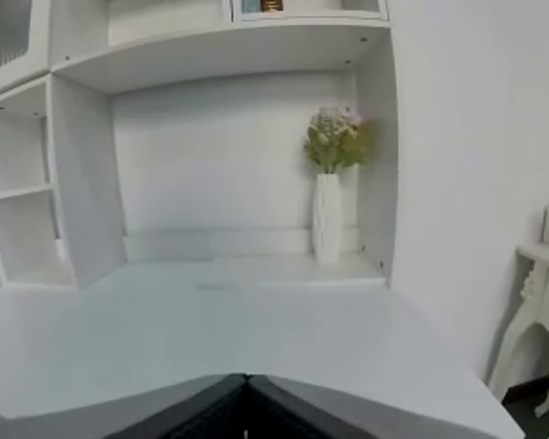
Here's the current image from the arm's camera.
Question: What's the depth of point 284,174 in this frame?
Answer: 73.3 centimeters

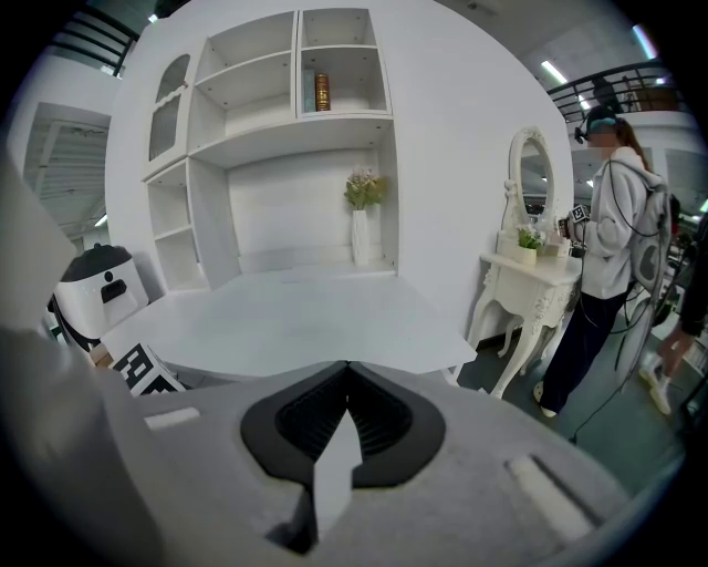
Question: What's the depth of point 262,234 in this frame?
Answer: 70.4 centimeters

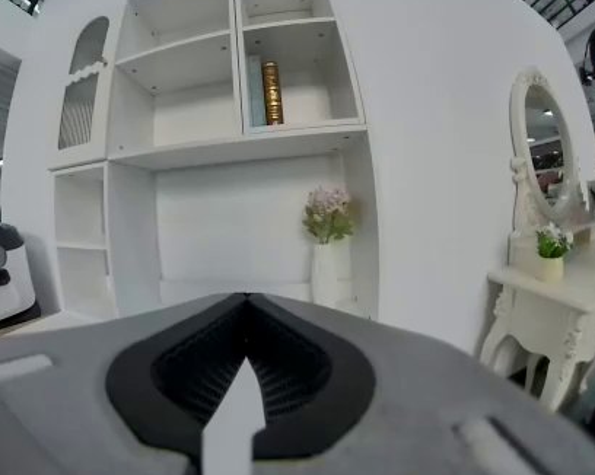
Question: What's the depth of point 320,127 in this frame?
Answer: 45.9 centimeters

